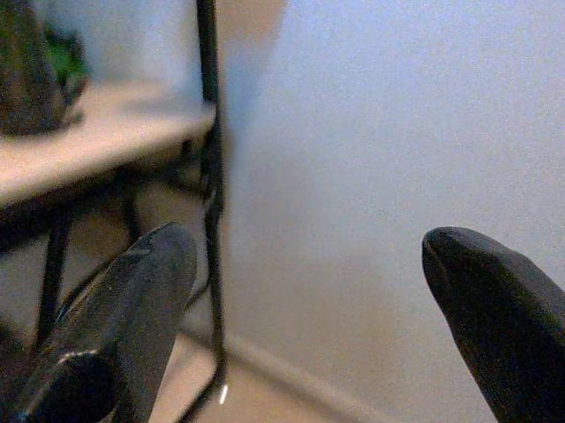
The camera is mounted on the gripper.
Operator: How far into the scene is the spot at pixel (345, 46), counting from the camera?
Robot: 454 mm
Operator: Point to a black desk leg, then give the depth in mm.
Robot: (212, 177), 638 mm
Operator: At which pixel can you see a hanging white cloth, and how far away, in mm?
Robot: not in frame
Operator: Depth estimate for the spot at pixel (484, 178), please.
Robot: 441 mm
